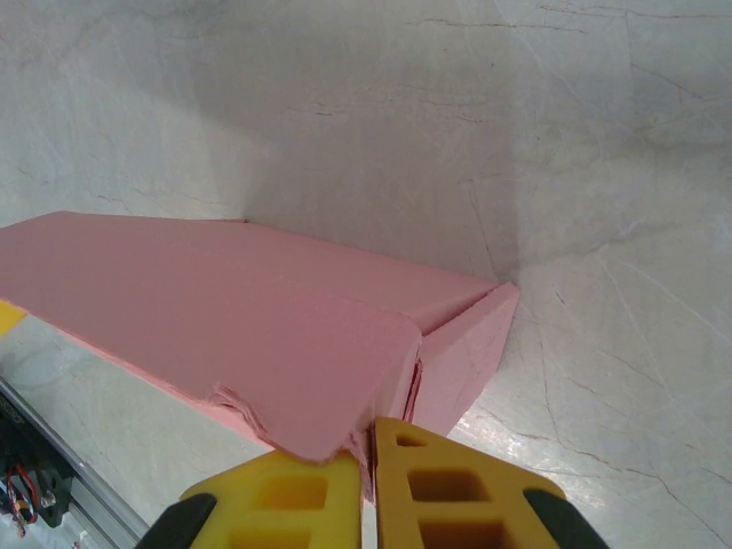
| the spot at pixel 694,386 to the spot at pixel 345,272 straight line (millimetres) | 132 |
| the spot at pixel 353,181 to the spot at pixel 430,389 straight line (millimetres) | 128 |
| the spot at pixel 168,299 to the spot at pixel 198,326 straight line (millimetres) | 17 |
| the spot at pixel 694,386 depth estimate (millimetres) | 160 |
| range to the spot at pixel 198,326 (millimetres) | 105 |
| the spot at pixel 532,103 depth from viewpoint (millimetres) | 173 |
